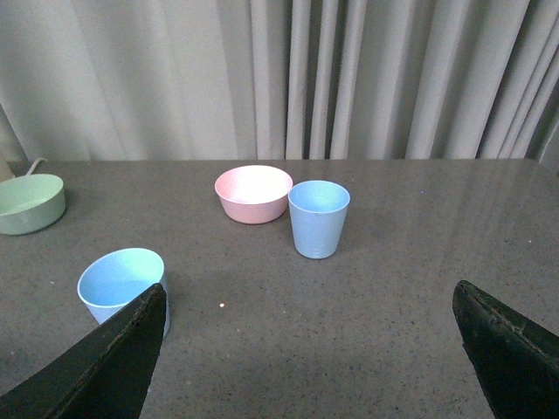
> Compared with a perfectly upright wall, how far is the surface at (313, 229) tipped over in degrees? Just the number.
8
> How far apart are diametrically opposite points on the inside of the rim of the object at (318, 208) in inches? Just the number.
3
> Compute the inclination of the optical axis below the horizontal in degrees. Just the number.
33
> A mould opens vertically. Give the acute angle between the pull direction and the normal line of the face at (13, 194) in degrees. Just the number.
59
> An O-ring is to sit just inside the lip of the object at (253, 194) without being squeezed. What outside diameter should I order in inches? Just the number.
5
